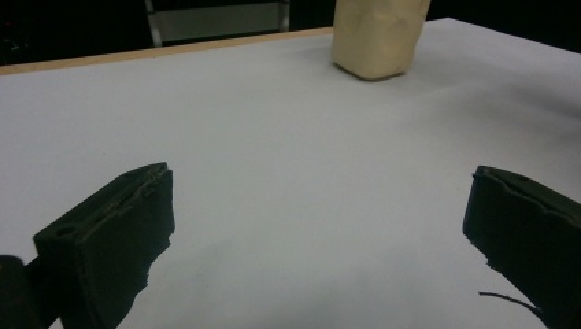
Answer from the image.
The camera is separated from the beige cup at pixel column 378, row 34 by 31 centimetres.
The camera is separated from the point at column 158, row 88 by 32 centimetres.
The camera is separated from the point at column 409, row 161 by 24 centimetres.
